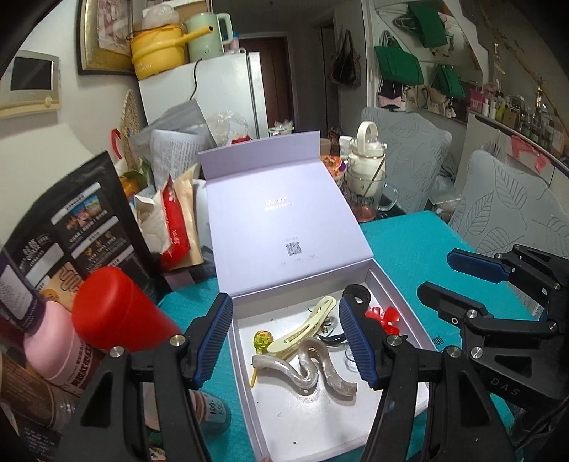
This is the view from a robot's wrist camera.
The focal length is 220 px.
The box lid measures 22 centimetres across.
Of the white box at (273, 194) and the red container at (111, 313), the more remote from the camera is the white box.
